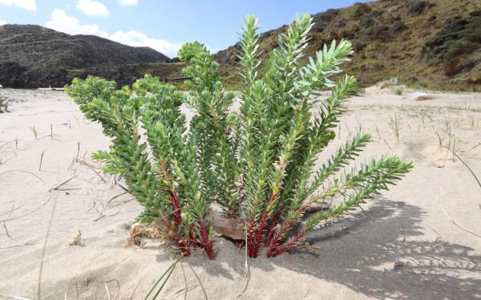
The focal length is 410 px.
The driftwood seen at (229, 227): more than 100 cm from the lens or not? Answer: No.
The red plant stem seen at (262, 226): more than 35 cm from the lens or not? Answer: Yes.
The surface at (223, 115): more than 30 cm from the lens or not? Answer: Yes.
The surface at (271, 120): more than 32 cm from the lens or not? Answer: Yes.
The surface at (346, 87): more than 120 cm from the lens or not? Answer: No.
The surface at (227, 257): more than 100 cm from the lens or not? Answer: No.
